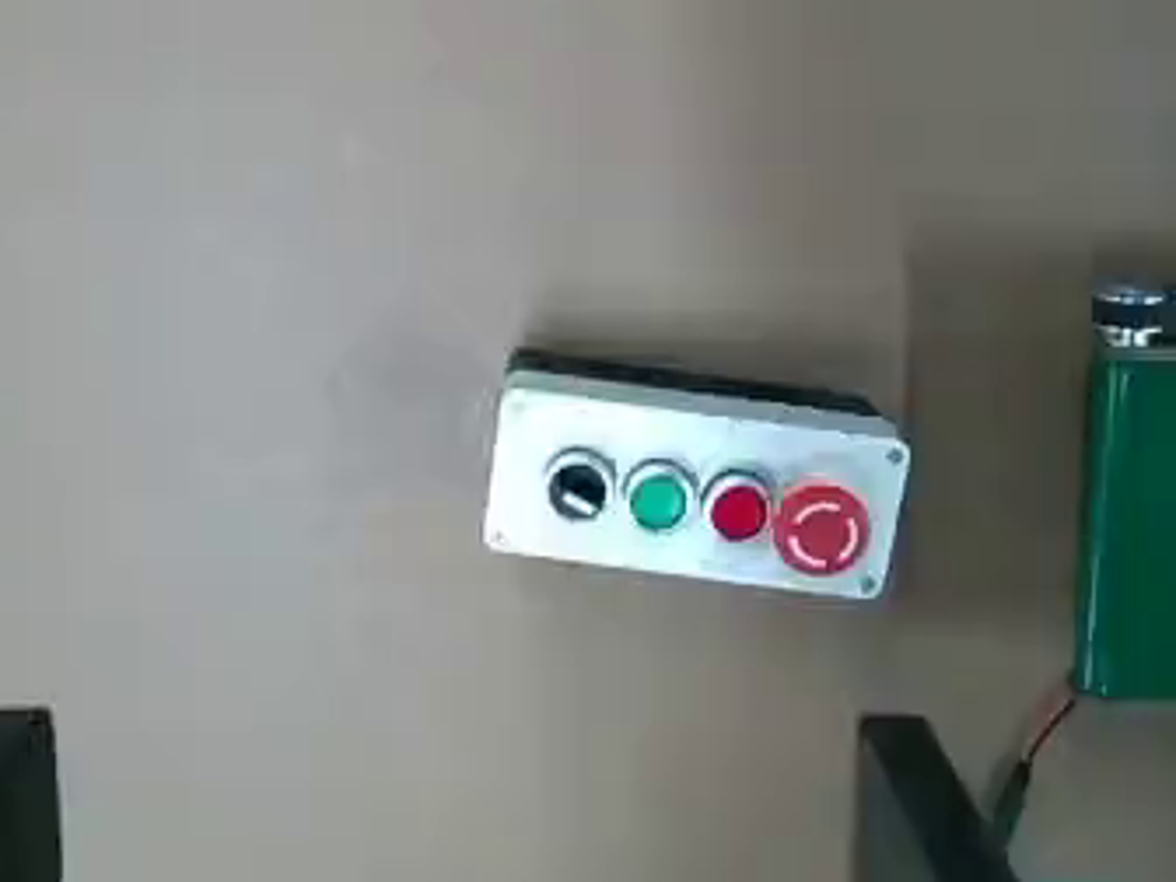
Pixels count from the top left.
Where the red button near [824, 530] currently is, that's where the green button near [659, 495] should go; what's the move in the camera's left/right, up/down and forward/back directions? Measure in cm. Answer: 6.5 cm to the right, 1.3 cm down, 1.0 cm back
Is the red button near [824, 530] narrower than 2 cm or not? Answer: no
